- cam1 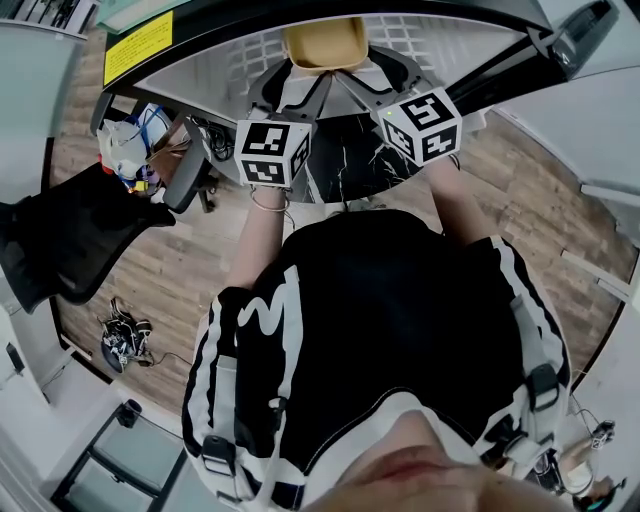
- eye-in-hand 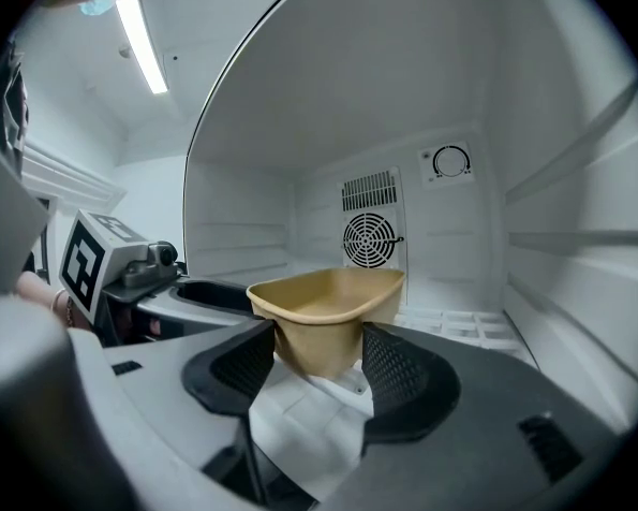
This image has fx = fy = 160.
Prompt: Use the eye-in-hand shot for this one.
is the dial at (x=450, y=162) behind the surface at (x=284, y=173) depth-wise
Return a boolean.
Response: False

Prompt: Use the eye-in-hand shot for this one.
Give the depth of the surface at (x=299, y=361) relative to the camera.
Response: Roughly 75 mm.

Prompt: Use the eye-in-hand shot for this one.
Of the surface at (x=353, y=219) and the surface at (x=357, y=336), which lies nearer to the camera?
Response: The surface at (x=357, y=336).

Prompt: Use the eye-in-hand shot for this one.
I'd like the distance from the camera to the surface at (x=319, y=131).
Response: Roughly 162 mm.

